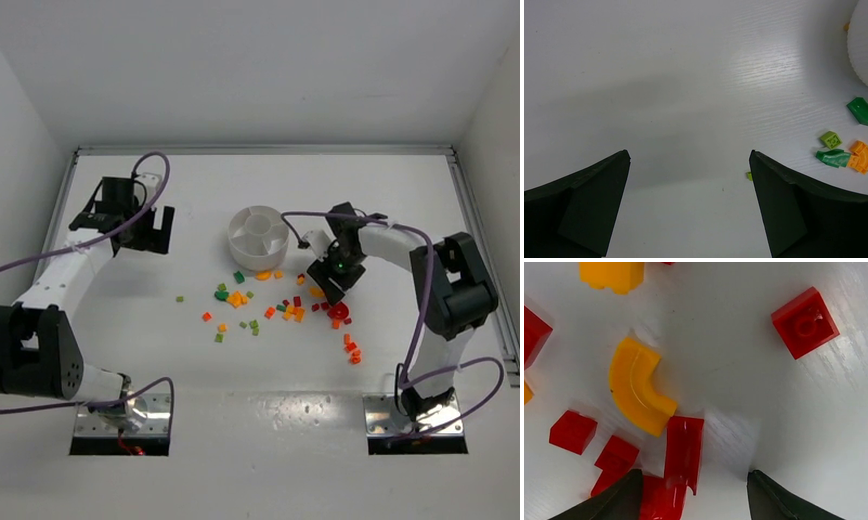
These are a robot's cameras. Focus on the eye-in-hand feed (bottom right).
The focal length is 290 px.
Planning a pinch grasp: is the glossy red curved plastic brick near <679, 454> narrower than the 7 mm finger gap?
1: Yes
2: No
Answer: 2
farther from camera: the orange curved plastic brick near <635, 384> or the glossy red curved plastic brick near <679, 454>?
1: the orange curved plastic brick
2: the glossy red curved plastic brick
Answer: 2
